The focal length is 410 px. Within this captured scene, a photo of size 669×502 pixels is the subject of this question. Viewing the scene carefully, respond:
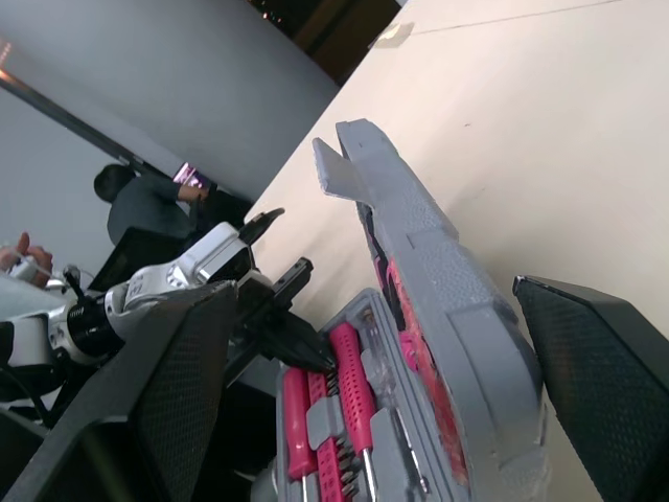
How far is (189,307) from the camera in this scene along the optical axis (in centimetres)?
7.4

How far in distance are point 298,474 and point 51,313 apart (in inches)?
11.33

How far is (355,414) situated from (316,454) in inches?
1.58

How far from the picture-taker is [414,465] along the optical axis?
8.07 inches

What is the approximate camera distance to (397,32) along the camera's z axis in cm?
65.4

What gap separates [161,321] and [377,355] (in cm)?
21.8

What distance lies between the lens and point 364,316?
0.978 ft

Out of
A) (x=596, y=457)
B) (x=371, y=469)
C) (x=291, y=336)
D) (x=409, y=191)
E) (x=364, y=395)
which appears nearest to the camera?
(x=596, y=457)

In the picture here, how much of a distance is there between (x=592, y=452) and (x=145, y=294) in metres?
0.37

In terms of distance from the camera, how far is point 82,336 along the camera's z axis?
0.37 m

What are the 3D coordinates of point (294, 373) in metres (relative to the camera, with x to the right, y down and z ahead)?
(-0.032, 0.090, 0.314)

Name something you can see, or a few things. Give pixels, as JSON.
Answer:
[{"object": "seated person", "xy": [147, 204]}]

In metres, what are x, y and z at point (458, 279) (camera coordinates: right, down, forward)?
(0.032, 0.007, 0.108)

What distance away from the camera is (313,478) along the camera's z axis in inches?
9.85

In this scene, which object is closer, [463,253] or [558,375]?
[558,375]

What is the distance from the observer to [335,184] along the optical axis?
148 mm

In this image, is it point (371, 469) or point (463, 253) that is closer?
point (463, 253)

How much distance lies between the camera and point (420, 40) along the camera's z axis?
22.21 inches
